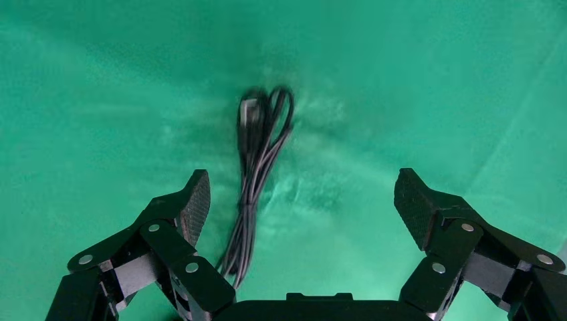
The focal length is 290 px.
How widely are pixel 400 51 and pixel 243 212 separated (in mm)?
174

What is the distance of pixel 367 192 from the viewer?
9.97 inches

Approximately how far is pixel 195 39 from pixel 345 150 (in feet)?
0.45

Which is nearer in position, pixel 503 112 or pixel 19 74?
pixel 19 74

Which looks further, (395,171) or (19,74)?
(395,171)

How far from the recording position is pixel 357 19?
20.6 cm

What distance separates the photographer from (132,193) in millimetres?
206

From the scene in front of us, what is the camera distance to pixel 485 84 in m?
0.25

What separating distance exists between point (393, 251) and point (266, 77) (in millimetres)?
204

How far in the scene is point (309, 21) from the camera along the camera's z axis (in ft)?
0.65

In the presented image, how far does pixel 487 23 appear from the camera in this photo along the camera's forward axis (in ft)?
0.75

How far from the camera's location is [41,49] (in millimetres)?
169

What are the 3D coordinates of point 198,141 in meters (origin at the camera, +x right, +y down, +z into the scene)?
(-0.062, -0.016, 0.206)

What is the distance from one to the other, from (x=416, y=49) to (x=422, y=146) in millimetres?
80

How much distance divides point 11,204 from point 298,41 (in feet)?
0.72

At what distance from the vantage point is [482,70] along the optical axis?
241 millimetres

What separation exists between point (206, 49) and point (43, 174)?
0.440 ft

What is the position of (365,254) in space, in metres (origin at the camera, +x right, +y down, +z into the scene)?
(0.076, 0.086, 0.275)

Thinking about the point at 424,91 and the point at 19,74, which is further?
the point at 424,91

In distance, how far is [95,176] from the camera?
19.6 cm

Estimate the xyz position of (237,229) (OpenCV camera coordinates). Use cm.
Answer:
(-3.9, 5.3, 23.2)
